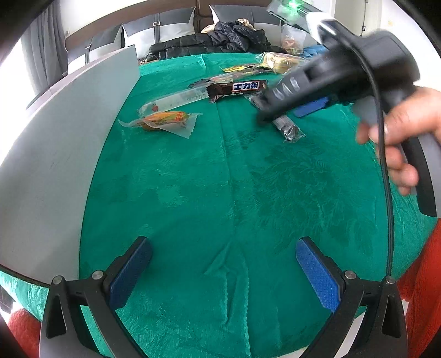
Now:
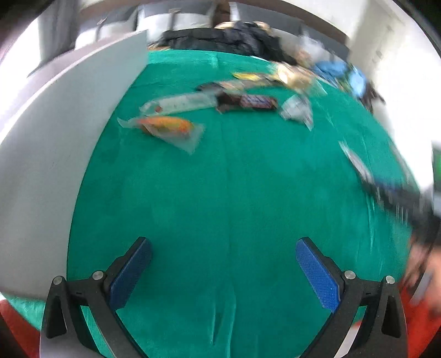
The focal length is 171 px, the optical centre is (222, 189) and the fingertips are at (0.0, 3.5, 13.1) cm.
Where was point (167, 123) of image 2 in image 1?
[164, 117]
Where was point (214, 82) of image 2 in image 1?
[205, 79]
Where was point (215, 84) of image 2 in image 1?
[206, 80]
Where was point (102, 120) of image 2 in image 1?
[105, 127]
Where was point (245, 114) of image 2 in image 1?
[237, 101]
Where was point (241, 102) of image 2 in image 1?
[232, 91]
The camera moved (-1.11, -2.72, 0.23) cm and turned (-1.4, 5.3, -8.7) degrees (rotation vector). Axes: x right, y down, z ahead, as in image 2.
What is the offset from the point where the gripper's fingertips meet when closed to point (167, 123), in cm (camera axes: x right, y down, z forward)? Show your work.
Match in image 1: (164, 117)
Lens distortion: too large to triangulate
Depth by eye ≈ 16.9 cm
Right of the camera ≈ -6.0 cm
Down from the camera ≈ -7.2 cm
Offset = (right, down, depth) - fingertips = (-6.0, -7.2, 16.9) - (0.0, 3.5, 13.1) = (-6.0, -10.7, 3.8) cm
Between the fingers? no
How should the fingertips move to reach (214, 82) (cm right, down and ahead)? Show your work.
Match in image 1: (205, 79)
Lens distortion: too large to triangulate
Depth by eye ≈ 25.6 cm
Right of the camera ≈ -1.3 cm
Down from the camera ≈ -18.7 cm
Offset = (right, down, depth) - fingertips = (-1.3, -18.7, 25.6) - (0.0, 3.5, 13.1) = (-1.3, -22.2, 12.5) cm
Between the fingers? no
